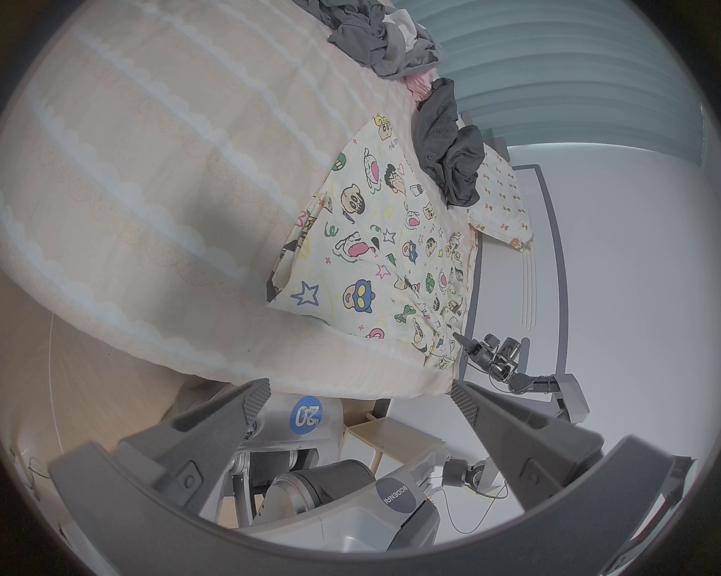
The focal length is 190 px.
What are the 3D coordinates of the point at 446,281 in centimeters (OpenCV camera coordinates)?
(23.5, -2.0, 50.4)

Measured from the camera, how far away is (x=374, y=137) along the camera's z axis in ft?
0.822

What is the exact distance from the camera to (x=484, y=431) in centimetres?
6.1

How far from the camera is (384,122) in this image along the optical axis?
0.251 meters

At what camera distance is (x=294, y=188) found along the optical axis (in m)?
0.175

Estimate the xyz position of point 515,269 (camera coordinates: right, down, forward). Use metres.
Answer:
(0.764, -0.094, 0.802)

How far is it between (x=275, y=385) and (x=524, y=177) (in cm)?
160.6

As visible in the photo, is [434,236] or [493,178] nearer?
[434,236]

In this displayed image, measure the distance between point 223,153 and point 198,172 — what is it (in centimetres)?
2.7

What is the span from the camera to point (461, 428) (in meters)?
0.735

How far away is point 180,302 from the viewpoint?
0.370 feet

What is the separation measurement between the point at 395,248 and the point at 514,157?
5.209 ft

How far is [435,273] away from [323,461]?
62.9cm

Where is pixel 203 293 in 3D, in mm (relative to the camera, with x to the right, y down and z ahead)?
(-119, 4, 125)

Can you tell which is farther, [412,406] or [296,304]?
[412,406]

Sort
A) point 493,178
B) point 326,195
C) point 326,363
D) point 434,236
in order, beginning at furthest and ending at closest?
1. point 493,178
2. point 434,236
3. point 326,363
4. point 326,195

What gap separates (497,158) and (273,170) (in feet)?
4.297

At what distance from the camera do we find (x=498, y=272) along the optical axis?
0.849 metres

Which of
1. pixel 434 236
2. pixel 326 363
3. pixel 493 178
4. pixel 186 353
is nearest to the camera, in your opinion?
pixel 186 353

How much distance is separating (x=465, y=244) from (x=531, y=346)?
52.7 cm

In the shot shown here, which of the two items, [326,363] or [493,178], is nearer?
[326,363]

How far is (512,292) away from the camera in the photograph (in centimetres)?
77.7

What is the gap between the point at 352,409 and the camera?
91.4 centimetres
